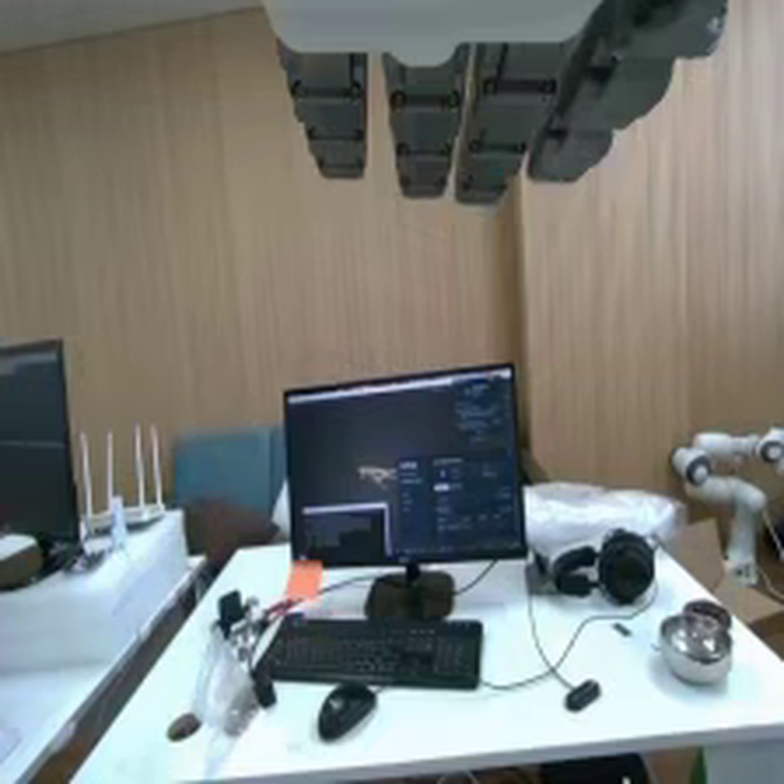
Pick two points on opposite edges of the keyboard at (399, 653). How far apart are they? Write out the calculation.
Actual span ≈ 43.7 cm
Opposite edges: (268, 650), (477, 655)
Span in pixels = sqrt((477 - 268)^2 + (655 - 650)^2) = 209 px
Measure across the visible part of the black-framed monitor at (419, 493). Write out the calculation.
Actual span ≈ 53.4 cm
Opposite edges: (292, 502), (519, 486)
Span in pixels = sqrt((519 - 292)^2 + (502 - 486)^2) = 228 px
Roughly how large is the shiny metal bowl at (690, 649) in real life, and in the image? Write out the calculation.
Actual span ≈ 10.6 cm
Opposite edges: (663, 649), (729, 649)
Span in pixels = 729 - 663 = 66 px
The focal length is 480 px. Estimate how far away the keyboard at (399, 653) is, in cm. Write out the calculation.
Depth = focal length * actual span / span in pixels = 480 * 43.7 / 209 = 100.4 cm
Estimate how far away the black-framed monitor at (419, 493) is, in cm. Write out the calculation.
Depth = focal length * actual span / span in pixels = 480 * 53.4 / 228 = 112.4 cm
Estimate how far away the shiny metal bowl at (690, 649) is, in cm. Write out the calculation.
Depth = focal length * actual span / span in pixels = 480 * 10.6 / 66 = 77.1 cm
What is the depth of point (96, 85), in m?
2.80
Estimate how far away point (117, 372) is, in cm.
292.0
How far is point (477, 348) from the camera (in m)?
2.81
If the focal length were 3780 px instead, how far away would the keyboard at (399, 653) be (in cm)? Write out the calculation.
Depth = focal length * actual span / span in pixels = 3780 * 43.7 / 209 = 790.4 cm
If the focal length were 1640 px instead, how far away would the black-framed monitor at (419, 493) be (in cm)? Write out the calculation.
Depth = focal length * actual span / span in pixels = 1640 * 53.4 / 228 = 384.1 cm
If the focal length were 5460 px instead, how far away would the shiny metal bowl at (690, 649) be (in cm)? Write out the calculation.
Depth = focal length * actual span / span in pixels = 5460 * 10.6 / 66 = 876.9 cm
